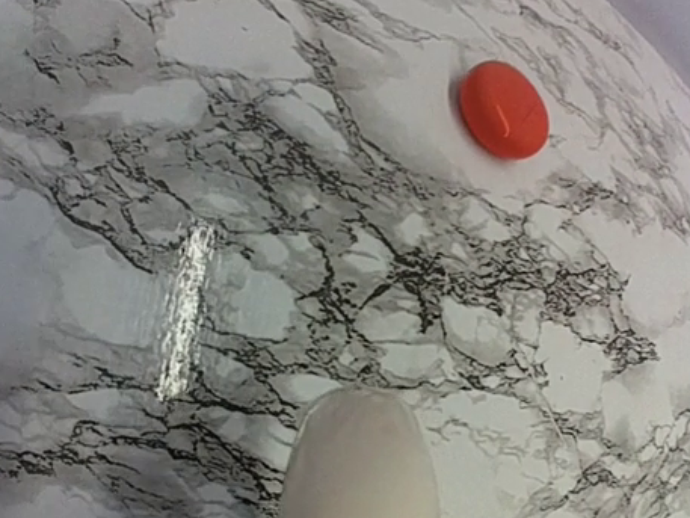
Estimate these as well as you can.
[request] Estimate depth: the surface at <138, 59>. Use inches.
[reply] about 5.9 in
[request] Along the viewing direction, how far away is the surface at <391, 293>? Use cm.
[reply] about 17.9 cm
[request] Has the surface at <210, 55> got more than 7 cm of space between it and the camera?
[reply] yes
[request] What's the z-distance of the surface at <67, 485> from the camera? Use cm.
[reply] about 11.2 cm
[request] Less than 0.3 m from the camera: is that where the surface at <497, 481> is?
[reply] yes
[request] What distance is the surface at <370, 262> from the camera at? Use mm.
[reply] about 177 mm
